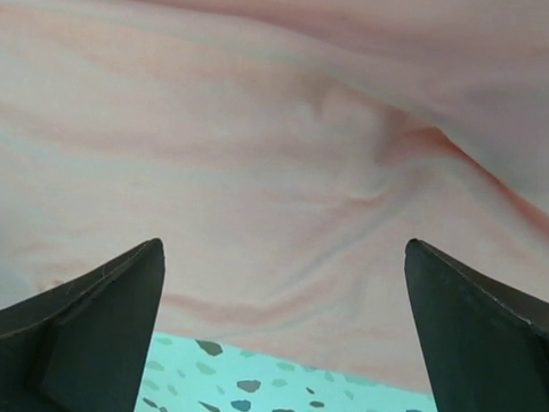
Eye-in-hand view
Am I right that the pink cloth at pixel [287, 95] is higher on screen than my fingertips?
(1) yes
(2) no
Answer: 1
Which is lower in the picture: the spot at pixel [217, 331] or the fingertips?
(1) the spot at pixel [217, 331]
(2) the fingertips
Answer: 1
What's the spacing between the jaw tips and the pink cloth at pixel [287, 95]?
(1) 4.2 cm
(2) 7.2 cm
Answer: 2
